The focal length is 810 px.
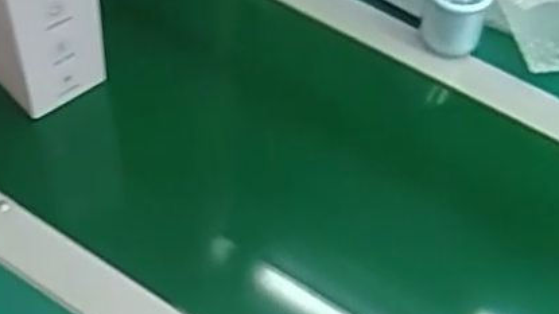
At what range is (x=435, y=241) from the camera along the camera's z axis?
39.69 inches

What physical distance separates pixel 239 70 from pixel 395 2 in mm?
169

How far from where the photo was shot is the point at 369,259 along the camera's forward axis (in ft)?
3.372

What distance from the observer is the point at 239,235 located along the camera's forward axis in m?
1.002

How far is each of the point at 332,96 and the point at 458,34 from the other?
15.2cm

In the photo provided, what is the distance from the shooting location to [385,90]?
794 mm

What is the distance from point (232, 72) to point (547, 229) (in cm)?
43.8

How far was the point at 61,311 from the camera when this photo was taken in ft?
1.892

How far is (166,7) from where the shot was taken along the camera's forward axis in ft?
2.593

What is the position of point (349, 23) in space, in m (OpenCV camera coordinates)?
(0.066, -0.125, 0.757)

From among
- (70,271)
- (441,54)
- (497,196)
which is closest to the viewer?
(70,271)

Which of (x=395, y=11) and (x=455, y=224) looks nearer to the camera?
(x=395, y=11)

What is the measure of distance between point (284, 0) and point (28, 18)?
26.7cm

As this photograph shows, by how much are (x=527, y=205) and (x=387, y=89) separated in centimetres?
28.5

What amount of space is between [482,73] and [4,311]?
445 mm

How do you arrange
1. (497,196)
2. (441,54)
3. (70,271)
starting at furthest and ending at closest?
1. (497,196)
2. (441,54)
3. (70,271)

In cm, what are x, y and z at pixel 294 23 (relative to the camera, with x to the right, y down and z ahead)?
(1.4, -12.8, 77.0)

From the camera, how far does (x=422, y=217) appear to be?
100.4 cm

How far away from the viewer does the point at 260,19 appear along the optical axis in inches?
30.62

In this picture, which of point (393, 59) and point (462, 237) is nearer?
point (393, 59)

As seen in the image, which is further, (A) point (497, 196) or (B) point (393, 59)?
(A) point (497, 196)

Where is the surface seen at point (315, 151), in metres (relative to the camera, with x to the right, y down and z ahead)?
(0.039, -0.006, 0.874)

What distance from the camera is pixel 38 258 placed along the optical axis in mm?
592
